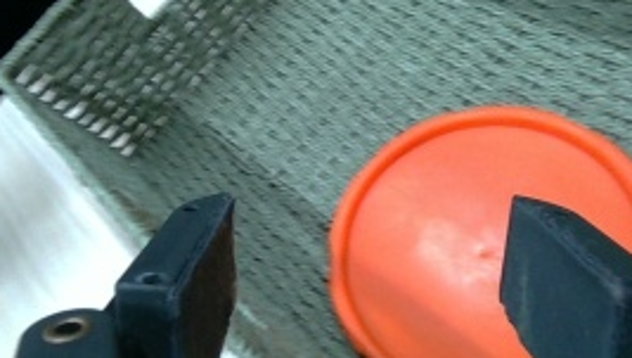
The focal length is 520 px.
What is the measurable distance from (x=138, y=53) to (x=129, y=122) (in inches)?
1.99

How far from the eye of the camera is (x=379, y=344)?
238 mm

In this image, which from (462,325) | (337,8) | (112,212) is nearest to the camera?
(112,212)

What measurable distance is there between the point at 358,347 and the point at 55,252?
0.270 m

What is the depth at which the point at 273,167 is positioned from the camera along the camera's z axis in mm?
332

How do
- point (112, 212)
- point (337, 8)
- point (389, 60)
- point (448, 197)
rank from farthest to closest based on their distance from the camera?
point (337, 8) > point (389, 60) > point (448, 197) > point (112, 212)

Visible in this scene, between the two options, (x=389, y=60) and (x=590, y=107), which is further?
(x=389, y=60)

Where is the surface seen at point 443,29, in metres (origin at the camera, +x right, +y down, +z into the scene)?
(0.080, -0.093, 0.324)

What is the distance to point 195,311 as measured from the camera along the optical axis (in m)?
0.075

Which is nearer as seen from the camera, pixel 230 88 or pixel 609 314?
pixel 609 314

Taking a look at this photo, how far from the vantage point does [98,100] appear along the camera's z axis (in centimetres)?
34.4

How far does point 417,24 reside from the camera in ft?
1.094

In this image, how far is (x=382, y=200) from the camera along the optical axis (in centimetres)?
26.9

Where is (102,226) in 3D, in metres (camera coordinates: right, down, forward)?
(-0.159, 0.036, 0.384)

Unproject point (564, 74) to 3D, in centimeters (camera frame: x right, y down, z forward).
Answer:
(13.4, -5.6, 27.8)

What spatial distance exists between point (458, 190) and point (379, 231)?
0.044 m

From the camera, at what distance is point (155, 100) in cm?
37.4

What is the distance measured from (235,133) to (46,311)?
190mm

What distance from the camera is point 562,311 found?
8.1 cm

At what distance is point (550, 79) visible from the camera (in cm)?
28.0

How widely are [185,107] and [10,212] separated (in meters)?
0.192

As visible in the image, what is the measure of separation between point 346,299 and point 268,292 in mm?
63

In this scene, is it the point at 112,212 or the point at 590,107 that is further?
the point at 590,107
